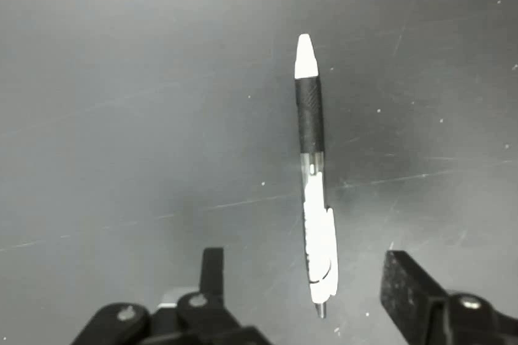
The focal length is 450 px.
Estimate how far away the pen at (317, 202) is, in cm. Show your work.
Real size ≈ 14.3 cm
Opposite edges: (307, 34), (325, 316)
Apparent size = sqrt((325 - 307)^2 + (316 - 34)^2) = 283 px
Distance from the camera = focal length * real size / apparent size = 450 * 14.3 / 283 = 22.7 cm
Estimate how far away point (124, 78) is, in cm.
22.9
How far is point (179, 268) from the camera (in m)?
0.248
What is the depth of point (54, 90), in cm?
23.5
